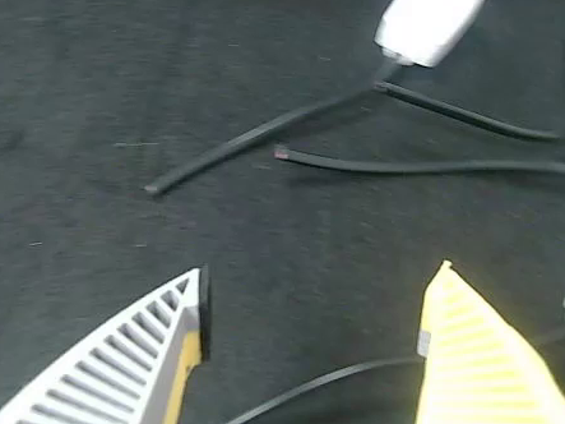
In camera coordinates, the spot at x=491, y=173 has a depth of 25.2 centimetres.
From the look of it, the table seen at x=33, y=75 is 24.6 centimetres from the camera.
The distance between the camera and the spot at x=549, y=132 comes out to 26.7 centimetres.
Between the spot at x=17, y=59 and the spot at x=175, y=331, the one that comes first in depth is the spot at x=175, y=331.
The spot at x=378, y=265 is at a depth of 22.5 centimetres.
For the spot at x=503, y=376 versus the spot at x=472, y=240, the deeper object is the spot at x=472, y=240.
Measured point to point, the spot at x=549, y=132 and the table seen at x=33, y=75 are 22.9 centimetres apart.
